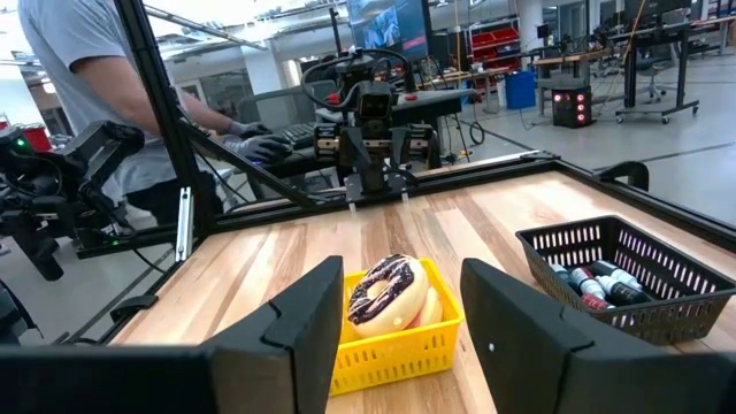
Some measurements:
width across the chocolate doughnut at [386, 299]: 3 in
